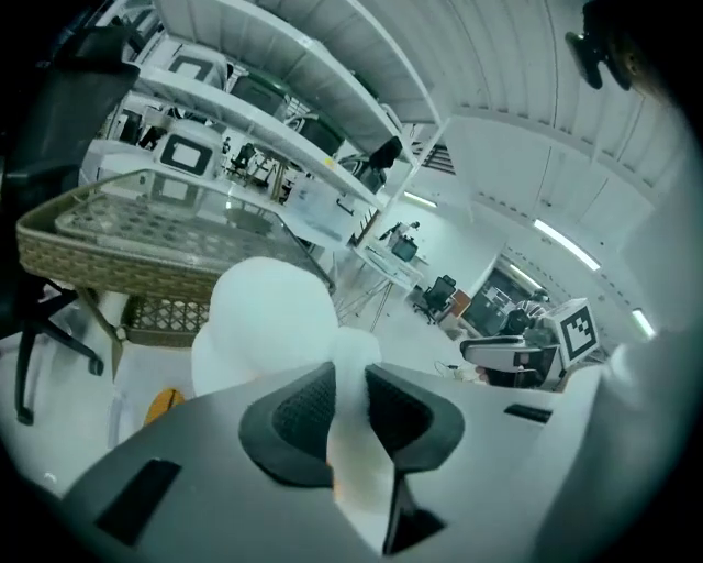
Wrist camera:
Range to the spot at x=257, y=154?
Roughly 415.8 cm.
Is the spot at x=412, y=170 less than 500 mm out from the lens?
No.
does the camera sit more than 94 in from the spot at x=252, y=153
Yes.
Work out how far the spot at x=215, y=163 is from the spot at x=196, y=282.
Roughly 82.4 cm.
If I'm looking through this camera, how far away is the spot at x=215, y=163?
Roughly 57.2 cm.
